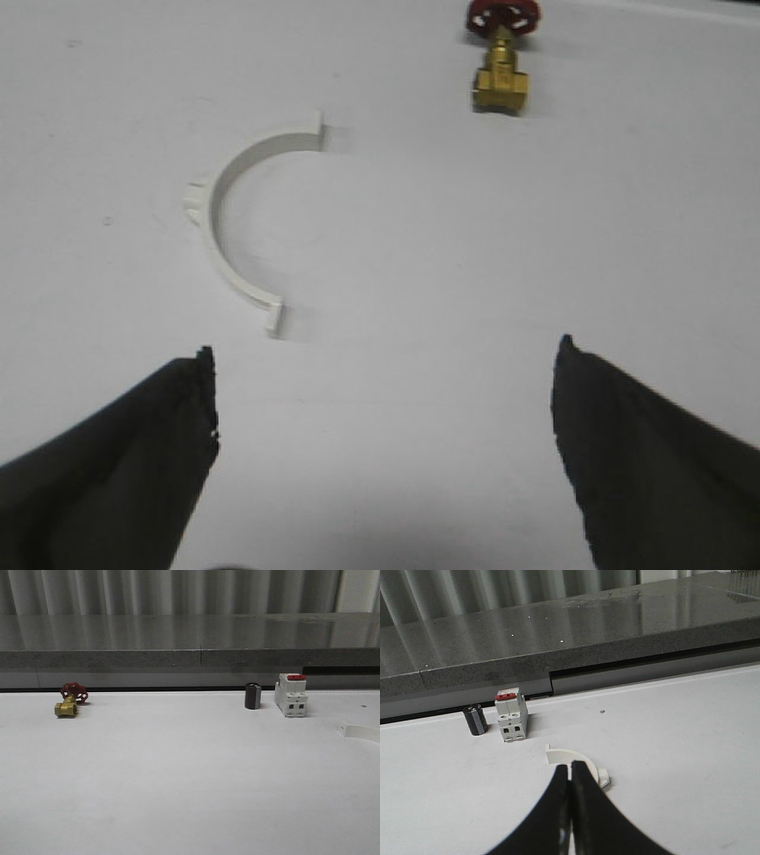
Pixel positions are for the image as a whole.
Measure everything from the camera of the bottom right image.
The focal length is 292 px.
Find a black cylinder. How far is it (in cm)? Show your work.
Position in the image: (475, 720)
Edges: (470, 705), (481, 734)
Size in the image = √((481 − 470)² + (734 − 705)²) = 31 px
Actual size ≈ 5.2 cm
Distance = focal length × actual size ÷ size in the image = 292 × 5.2 ÷ 31 = 49.0 cm
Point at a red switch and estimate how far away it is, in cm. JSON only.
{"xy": [506, 696], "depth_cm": 45.0}
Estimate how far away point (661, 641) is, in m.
0.534
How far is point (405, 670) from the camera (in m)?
0.553
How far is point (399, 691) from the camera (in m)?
0.557
